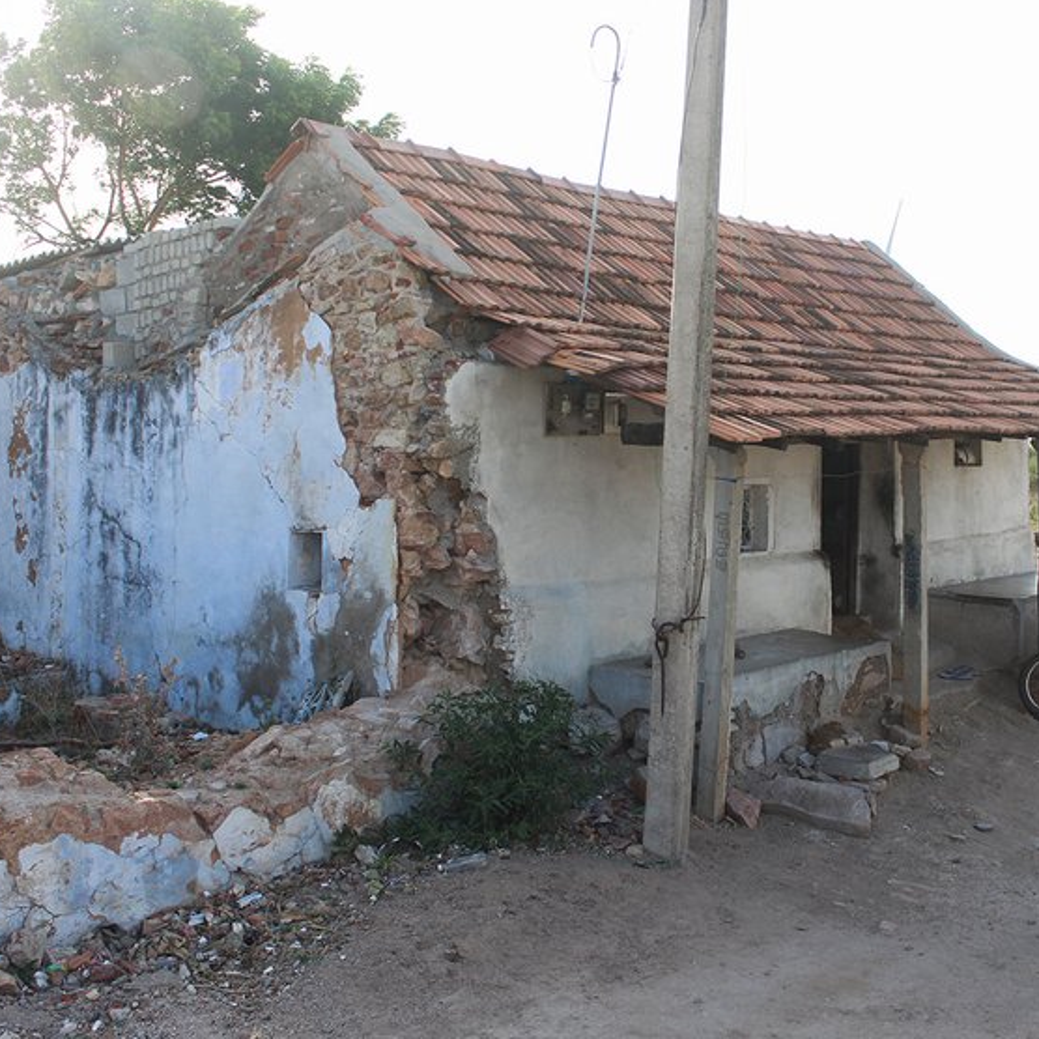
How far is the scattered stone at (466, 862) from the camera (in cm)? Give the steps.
Opposite edges: (436, 869), (490, 856)
Real span ≈ 29.9 cm
Span in the image = √((490 − 436)² + (869 − 856)²) = 56 px
Focal length ≈ 1190 px
Distance = focal length × real span / span in the image = 1190 × 29.9 / 56 = 635.4 cm
